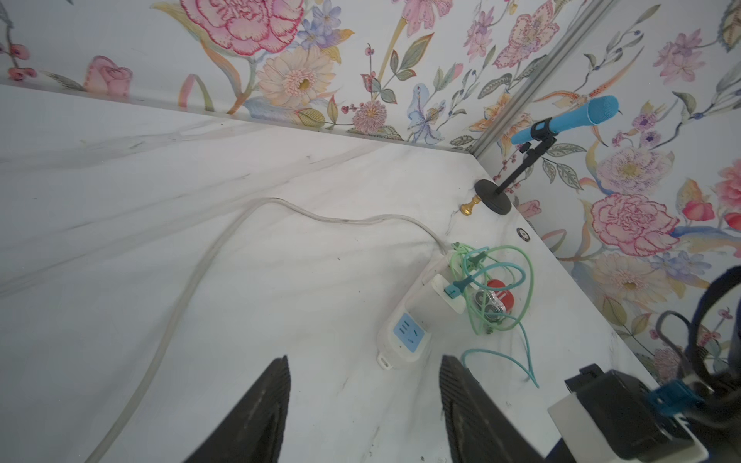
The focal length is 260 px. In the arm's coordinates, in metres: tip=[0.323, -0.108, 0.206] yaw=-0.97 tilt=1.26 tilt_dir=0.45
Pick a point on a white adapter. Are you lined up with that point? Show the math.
White adapter: at (425, 309)
Spot straight below the gripper: (269, 439)
Offset right in the picture ≈ 0.144 m
Offset up in the picture ≈ 0.117 m
Picture right, in the arm's axes = (cos(yaw), sin(yaw)) = (cos(-0.97), sin(-0.97)) = (0.565, -0.825)
Picture up, in the arm's axes = (-sin(yaw), cos(yaw)) = (0.825, 0.565)
Move = offset right × picture right + offset up × picture up = 0.144 × (0.565, -0.825) + 0.117 × (0.825, 0.565) = (0.178, -0.053) m
Target = tip + move = (0.323, -0.108) + (0.178, -0.053) = (0.501, -0.161) m
Distance to move = √(0.178² + (-0.053)²) = 0.186 m
Lined up (within 0.02 m)? 0.186 ≥ 0.02, so no
